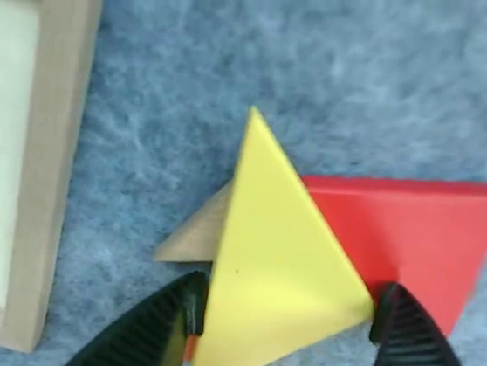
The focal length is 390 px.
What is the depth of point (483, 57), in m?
0.09
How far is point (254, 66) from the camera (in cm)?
9.5
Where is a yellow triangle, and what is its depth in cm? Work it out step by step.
Pixel: (288, 290)
Opposite edges: (218, 252), (363, 284)
Size in the image = √((363 − 218)² + (284 − 252)²) = 148 px
Physical size ≈ 4.2 cm
Distance from the camera = focal length × physical size ÷ size in the image = 390 × 4.2 ÷ 148 = 11.1 cm
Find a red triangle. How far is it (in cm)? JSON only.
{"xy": [421, 233], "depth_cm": 10.7}
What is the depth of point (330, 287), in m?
0.11
